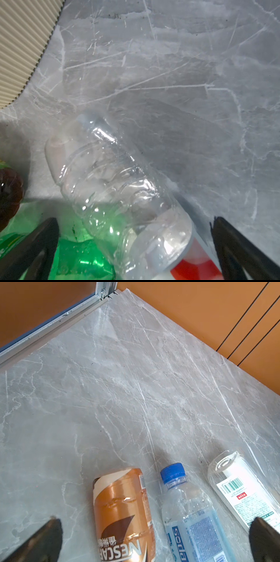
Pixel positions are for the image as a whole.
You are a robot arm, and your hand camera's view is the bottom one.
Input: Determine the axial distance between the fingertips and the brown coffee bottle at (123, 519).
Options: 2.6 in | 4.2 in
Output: 2.6 in
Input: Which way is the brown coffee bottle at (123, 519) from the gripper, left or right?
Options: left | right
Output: left
